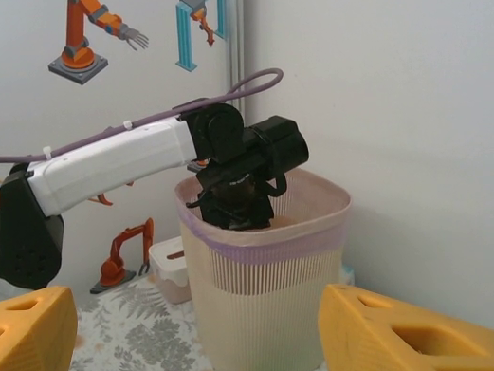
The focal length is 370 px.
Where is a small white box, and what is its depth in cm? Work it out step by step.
Location: (168, 259)
Edge pixels: (164, 241), (175, 304)
Size in the image = √((175 - 164)² + (304 - 241)²) = 64 px
True size ≈ 14.3 cm
Distance from the camera = focal length · true size / size in the image = 370 · 14.3 / 64 = 82.7 cm
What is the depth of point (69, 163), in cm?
39.3
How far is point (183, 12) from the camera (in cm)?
87.8
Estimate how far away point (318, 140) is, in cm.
88.3
